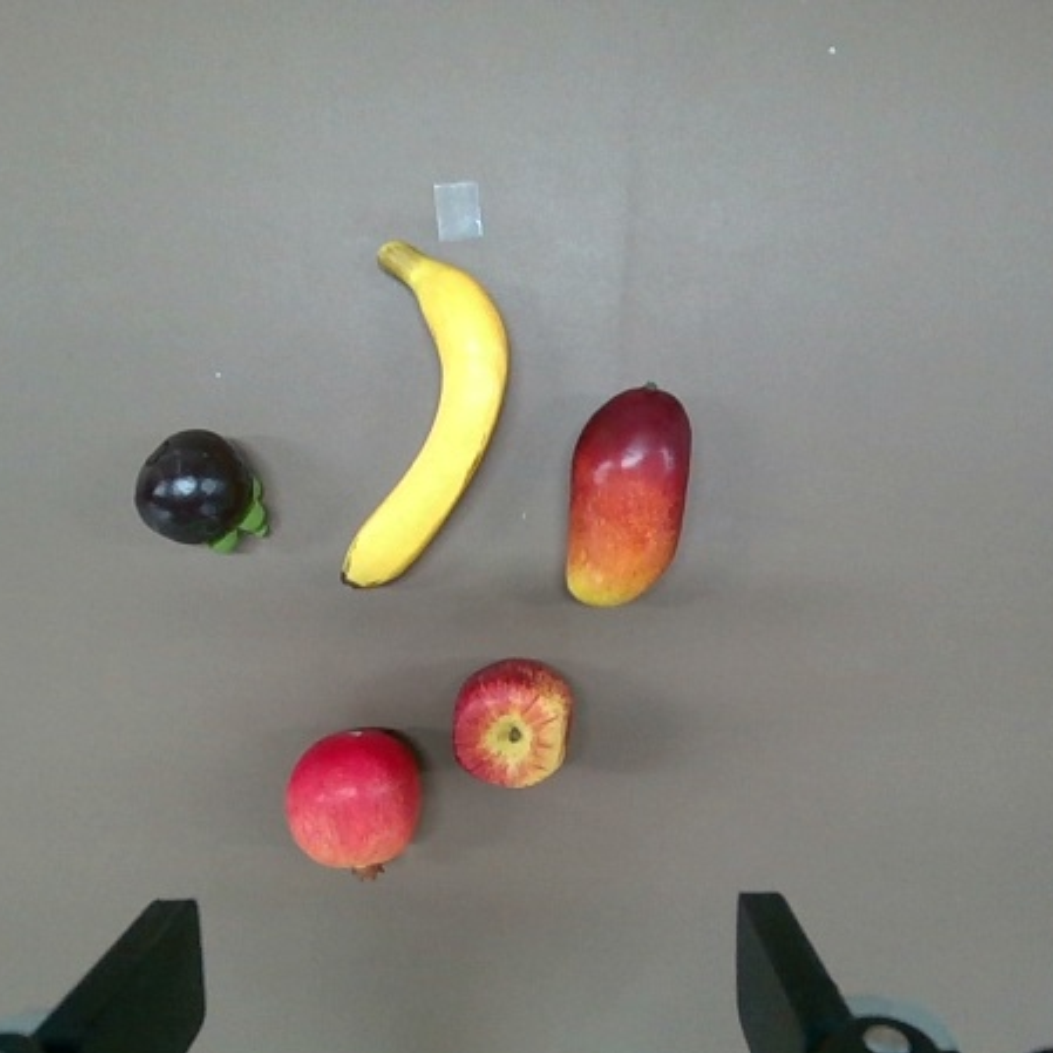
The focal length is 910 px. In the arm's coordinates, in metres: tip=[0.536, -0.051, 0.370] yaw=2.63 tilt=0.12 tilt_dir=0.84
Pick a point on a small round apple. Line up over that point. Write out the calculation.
Small round apple: at (512, 716)
Spot straight below the gripper: (531, 544)
Error right in the image ≈ -0.010 m
Error up in the image ≈ -0.084 m
Image right, in the arm's axes = (cos(yaw), sin(yaw)) = (cos(2.63), sin(2.63)) = (-0.872, 0.490)
Image up, in the arm's axes = (-sin(yaw), cos(yaw)) = (-0.490, -0.872)
Move = error right * image right + error up * image up = -0.010 * (-0.872, 0.490) + (-0.084) * (-0.490, -0.872) = (0.050, 0.068) m
New position = tip + move = (0.536, -0.051) + (0.050, 0.068) = (0.586, 0.017) m
Length of the move = sqrt(0.050^2 + 0.068^2) = 0.084 m
Lined up already (within 0.02 m)? 0.084 >= 0.02, so no
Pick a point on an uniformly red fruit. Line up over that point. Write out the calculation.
Uniformly red fruit: at (355, 784)
Spot straight below the gripper: (531, 544)
Error right in the image ≈ -0.099 m
Error up in the image ≈ -0.121 m
Image right, in the arm's axes = (cos(yaw), sin(yaw)) = (cos(2.63), sin(2.63)) = (-0.872, 0.490)
Image up, in the arm's axes = (-sin(yaw), cos(yaw)) = (-0.490, -0.872)
Move = error right * image right + error up * image up = -0.099 * (-0.872, 0.490) + (-0.121) * (-0.490, -0.872) = (0.146, 0.057) m
New position = tip + move = (0.536, -0.051) + (0.146, 0.057) = (0.682, 0.006) m
Length of the move = sqrt(0.146^2 + 0.057^2) = 0.157 m
Lined up already (within 0.02 m)? 0.157 >= 0.02, so no
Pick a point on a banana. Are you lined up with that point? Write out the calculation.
Banana: at (460, 315)
Spot straight below the gripper: (531, 544)
Error right in the image ≈ -0.034 m
Error up in the image ≈ 0.130 m
Image right, in the arm's axes = (cos(yaw), sin(yaw)) = (cos(2.63), sin(2.63)) = (-0.872, 0.490)
Image up, in the arm's axes = (-sin(yaw), cos(yaw)) = (-0.490, -0.872)
Move = error right * image right + error up * image up = -0.034 * (-0.872, 0.490) + 0.130 * (-0.490, -0.872) = (-0.034, -0.130) m
New position = tip + move = (0.536, -0.051) + (-0.034, -0.130) = (0.502, -0.181) m
Length of the move = sqrt((-0.034)^2 + (-0.130)^2) = 0.134 m
Lined up (within 0.02 m)? 0.134 >= 0.02, so no
